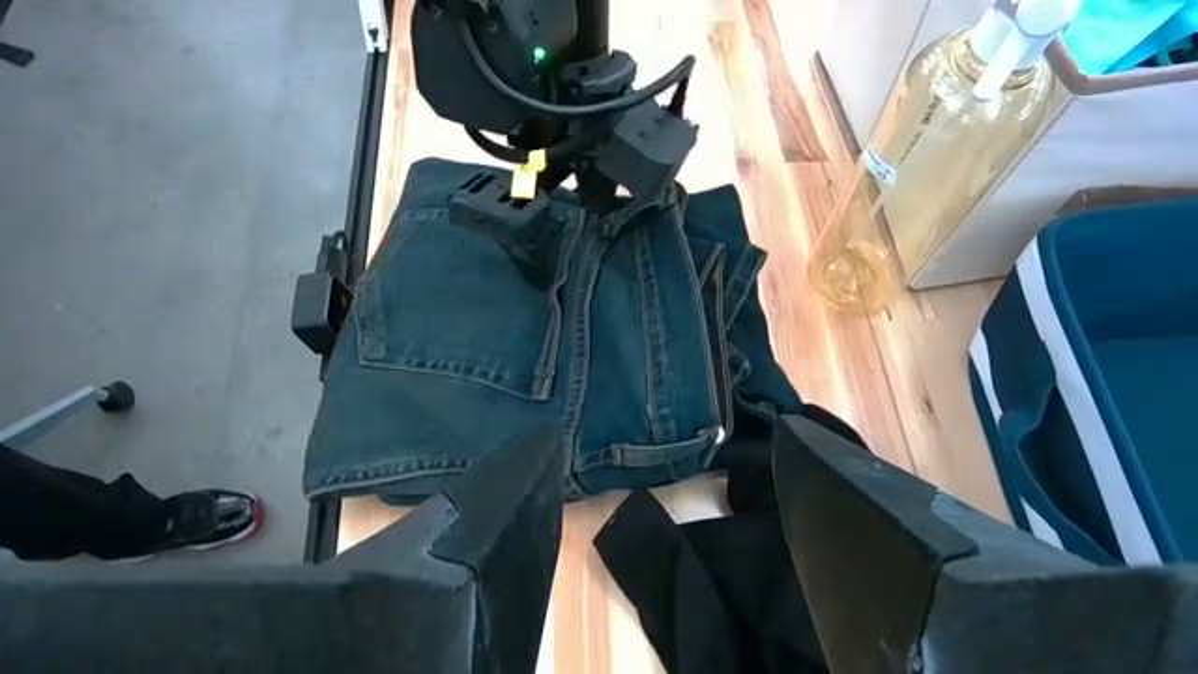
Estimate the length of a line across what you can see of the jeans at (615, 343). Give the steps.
Real size ≈ 29.4 cm
Edges: (347, 326), (767, 353)
Size in the image = √((767 - 347)² + (353 - 326)²) = 421 px
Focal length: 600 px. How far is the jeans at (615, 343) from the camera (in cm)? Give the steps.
Distance = focal length × real size / size in the image = 600 × 29.4 / 421 = 41.9 cm
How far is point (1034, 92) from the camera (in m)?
0.303
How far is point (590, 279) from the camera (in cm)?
41.6
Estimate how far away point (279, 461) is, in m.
1.323
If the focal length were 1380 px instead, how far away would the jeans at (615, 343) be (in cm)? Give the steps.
Distance = focal length × real size / size in the image = 1380 × 29.4 / 421 = 96.4 cm
